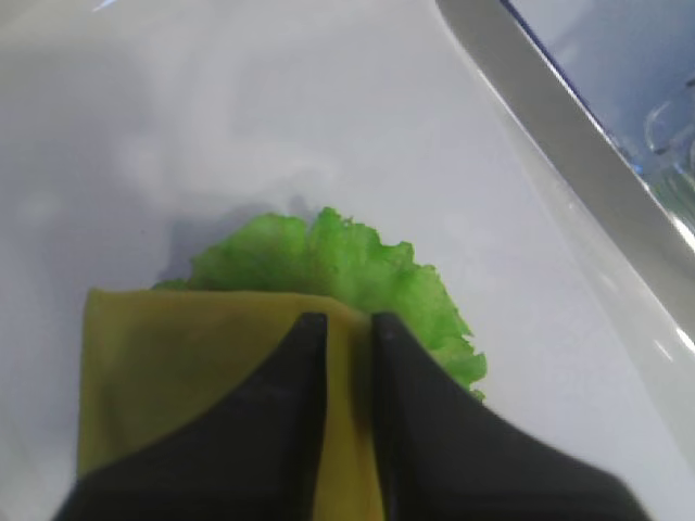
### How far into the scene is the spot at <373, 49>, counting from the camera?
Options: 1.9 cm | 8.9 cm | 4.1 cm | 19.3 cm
19.3 cm

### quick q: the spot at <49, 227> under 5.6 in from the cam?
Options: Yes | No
No

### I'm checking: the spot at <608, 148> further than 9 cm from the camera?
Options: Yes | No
Yes

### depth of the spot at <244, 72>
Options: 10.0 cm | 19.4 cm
19.4 cm

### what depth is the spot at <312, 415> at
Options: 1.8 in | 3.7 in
3.7 in

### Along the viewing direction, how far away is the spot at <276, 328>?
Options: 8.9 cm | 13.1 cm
13.1 cm

